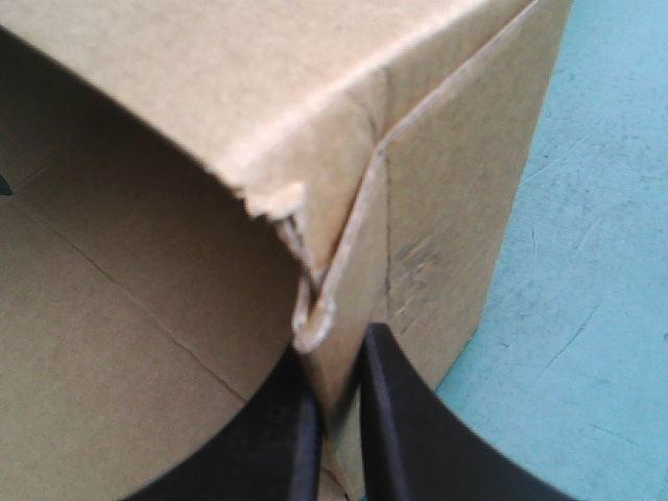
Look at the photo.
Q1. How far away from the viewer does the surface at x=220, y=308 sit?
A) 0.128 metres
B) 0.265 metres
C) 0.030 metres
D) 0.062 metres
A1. B

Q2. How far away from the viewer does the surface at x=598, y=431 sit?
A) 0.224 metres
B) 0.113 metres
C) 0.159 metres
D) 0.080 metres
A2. A

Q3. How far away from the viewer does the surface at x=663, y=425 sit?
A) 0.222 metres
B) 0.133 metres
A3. A

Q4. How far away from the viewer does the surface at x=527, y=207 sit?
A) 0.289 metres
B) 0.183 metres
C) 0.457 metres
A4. A

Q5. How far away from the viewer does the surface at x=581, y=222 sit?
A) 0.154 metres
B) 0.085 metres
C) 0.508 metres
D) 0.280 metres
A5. D

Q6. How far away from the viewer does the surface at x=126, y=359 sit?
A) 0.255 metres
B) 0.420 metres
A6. A

